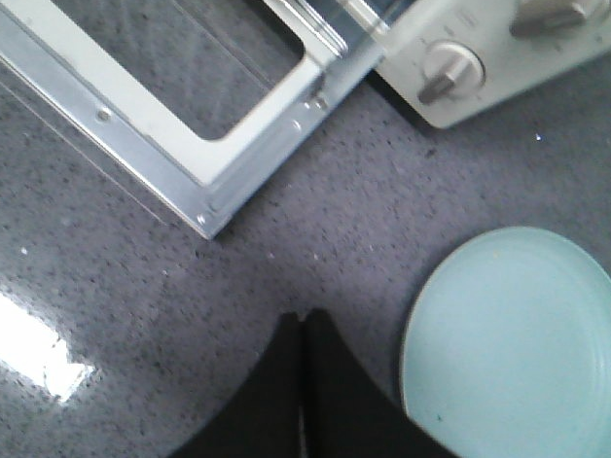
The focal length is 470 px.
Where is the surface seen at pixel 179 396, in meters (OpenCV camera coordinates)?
(-0.071, 0.095, 0.275)

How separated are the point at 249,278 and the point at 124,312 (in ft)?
0.242

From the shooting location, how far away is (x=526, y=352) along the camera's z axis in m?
0.353

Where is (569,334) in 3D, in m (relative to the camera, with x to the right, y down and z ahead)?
(0.201, 0.080, 0.366)

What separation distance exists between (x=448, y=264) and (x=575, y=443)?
0.171m

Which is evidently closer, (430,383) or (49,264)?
(49,264)

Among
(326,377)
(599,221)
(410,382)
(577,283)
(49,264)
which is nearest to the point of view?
(326,377)

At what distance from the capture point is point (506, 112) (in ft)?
1.261

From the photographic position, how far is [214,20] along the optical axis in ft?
1.017

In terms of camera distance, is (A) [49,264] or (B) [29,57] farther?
(A) [49,264]

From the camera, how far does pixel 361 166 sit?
0.335 metres

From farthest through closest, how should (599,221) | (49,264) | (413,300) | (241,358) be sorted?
(599,221) > (413,300) > (241,358) > (49,264)

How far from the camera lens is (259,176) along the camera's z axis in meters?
0.272

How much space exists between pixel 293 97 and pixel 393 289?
14.5 cm

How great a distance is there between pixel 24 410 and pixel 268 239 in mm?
158

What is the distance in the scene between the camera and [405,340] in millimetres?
298

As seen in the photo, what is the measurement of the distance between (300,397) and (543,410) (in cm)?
33.2

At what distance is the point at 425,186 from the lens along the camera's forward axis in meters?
0.349

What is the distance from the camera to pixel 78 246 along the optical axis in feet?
0.880

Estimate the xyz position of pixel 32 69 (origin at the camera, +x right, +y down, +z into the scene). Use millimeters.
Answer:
(-136, -79, 239)

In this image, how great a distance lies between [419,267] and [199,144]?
17.4cm

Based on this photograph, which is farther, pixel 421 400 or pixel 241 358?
pixel 421 400

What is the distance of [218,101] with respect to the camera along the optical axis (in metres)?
0.306
